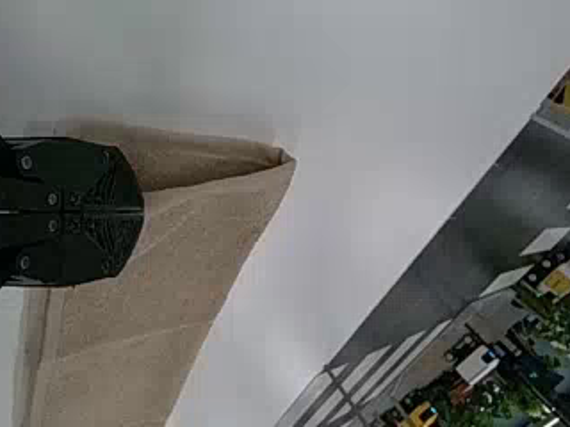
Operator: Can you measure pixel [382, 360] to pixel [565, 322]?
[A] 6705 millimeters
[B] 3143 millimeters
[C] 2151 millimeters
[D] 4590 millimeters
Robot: [D]
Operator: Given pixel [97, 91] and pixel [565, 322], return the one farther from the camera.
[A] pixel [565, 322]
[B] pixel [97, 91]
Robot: [A]
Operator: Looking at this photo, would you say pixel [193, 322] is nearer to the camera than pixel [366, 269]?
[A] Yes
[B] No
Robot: [A]
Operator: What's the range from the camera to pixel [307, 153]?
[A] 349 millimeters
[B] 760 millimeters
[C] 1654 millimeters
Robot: [A]
